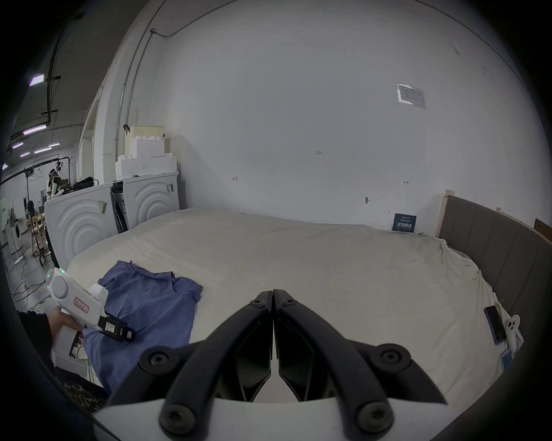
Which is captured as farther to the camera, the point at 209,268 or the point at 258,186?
the point at 258,186

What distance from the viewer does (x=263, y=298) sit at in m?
0.094

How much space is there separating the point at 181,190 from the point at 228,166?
0.665m

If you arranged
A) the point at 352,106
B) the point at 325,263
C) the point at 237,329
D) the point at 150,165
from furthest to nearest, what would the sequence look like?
the point at 150,165 > the point at 352,106 > the point at 325,263 > the point at 237,329

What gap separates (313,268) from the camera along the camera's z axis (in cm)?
54.1

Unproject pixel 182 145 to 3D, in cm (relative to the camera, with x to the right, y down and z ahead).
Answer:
(-94.1, -75.6, 135.3)

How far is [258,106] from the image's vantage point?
40.01 inches

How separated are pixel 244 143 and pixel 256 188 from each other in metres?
0.356

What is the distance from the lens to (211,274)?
49.5 cm

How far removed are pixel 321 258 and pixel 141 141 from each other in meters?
1.498

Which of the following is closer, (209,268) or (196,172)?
(209,268)

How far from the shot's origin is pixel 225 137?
1.174 m

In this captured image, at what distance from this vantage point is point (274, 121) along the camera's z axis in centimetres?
101.7

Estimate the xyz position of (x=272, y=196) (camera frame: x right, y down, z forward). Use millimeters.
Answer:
(-26, -179, 1181)

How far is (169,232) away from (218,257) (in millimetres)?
432

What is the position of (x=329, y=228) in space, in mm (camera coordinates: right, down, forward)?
(314, 45, 928)

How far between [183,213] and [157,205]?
282mm

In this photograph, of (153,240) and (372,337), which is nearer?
(372,337)

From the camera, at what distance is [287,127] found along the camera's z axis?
100.2 cm

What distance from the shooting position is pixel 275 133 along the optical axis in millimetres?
1042

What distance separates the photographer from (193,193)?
1.450 m

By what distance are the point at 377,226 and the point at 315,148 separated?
66.7 centimetres

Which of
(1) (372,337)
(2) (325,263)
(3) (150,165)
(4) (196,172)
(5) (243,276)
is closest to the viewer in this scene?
(1) (372,337)
